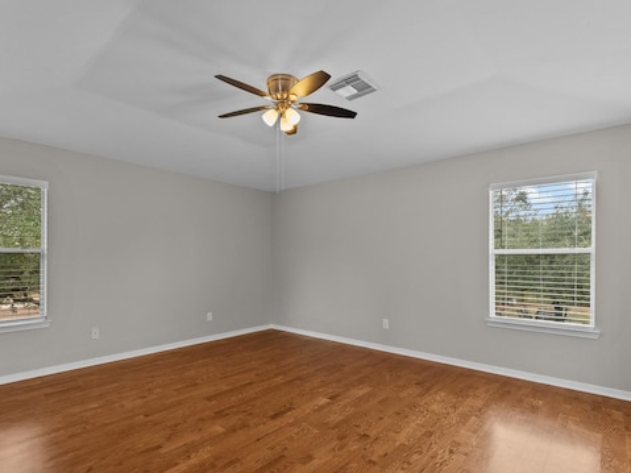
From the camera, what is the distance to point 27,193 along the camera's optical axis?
12.4ft

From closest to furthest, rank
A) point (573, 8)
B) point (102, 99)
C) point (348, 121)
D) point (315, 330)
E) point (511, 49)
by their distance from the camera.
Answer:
point (573, 8), point (511, 49), point (102, 99), point (348, 121), point (315, 330)

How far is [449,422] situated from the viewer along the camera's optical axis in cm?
275

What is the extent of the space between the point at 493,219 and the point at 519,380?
1724 millimetres

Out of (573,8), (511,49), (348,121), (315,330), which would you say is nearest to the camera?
(573,8)

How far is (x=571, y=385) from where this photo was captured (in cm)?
347

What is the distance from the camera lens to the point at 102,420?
2.70m

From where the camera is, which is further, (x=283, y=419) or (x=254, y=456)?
(x=283, y=419)

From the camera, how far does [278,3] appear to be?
214cm

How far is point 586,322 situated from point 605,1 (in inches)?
107

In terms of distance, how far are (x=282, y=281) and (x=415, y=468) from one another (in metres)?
4.36

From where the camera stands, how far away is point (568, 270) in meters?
3.59

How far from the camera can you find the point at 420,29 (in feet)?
7.73

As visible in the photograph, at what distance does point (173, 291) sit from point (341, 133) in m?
3.13

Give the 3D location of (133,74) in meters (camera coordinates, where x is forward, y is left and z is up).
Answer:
(2.85, 1.42, 1.26)

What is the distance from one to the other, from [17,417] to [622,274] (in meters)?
5.29

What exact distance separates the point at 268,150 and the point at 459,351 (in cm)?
346

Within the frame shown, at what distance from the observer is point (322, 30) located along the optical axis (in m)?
2.37

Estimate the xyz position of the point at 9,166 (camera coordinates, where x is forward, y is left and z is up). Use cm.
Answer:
(369, 316, 71)

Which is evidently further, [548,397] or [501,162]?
[501,162]

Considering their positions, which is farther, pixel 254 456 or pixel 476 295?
pixel 476 295

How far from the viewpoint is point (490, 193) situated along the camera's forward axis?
4.11m

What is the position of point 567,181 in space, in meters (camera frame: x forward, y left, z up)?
(3.63, -2.47, 0.53)
